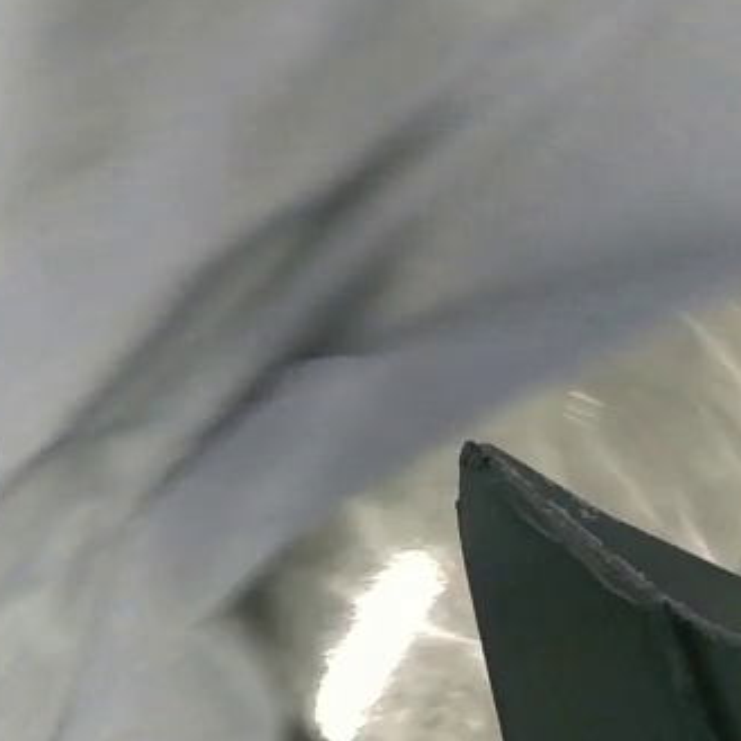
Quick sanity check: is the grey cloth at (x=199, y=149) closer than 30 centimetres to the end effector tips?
Yep
